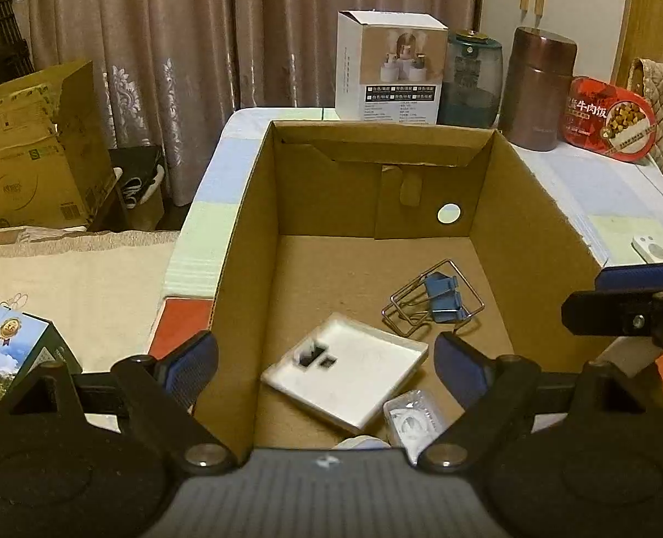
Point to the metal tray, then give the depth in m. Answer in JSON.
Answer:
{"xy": [346, 375], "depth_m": 0.294}

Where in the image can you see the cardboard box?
[242, 246]

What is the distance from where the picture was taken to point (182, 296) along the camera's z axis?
1.206ft

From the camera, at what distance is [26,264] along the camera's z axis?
77.3 centimetres

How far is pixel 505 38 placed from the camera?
106.8cm

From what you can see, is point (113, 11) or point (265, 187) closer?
point (265, 187)

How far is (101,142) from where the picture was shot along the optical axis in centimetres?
102.8

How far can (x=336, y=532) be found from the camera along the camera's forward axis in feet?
0.15

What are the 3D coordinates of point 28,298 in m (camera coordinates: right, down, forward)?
(-0.645, 0.076, 0.701)

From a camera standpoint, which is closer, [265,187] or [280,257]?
[265,187]

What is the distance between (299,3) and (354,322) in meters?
1.31

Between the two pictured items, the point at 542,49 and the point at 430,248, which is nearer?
the point at 430,248

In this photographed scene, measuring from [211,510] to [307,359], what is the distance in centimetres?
26.0

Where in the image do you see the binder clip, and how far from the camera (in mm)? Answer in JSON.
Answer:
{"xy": [440, 298], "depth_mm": 335}

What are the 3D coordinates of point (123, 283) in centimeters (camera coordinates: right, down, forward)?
(-41.6, 3.5, 74.8)

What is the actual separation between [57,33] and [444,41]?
60.57 inches

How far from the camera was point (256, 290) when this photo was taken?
0.970 feet

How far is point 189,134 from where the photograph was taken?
5.079ft

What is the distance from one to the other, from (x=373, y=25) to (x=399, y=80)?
0.09 metres

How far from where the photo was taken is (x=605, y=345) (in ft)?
0.64
